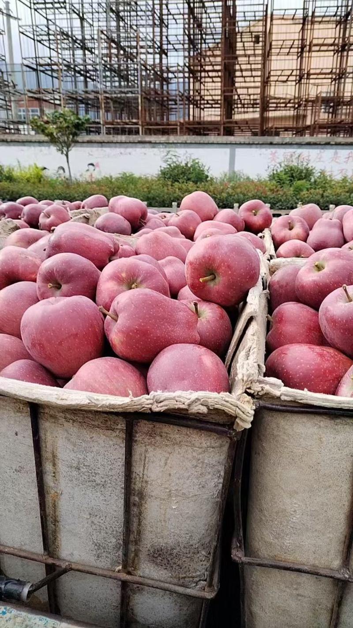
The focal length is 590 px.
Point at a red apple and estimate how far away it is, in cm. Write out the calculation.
Position in the image: (148, 324)
Opposite edges: (105, 327), (197, 321)
Apparent span = sqrt((197 - 105)**2 + (327 - 321)**2) = 92 px
Real span ~ 9.6 cm
Distance = focal length * real span / apparent span = 590 * 9.6 / 92 = 61.6 cm
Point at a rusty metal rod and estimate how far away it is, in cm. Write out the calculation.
Position in the image: (49, 579)
Opposite edges: (28, 592), (70, 565)
Apparent span = sqrt((70 - 28)**2 + (592 - 565)**2) = 50 px
Real span ~ 5.1 cm
Distance = focal length * real span / apparent span = 590 * 5.1 / 50 = 60.2 cm
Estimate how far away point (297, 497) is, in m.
0.586
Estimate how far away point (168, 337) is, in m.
0.618
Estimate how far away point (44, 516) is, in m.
0.597
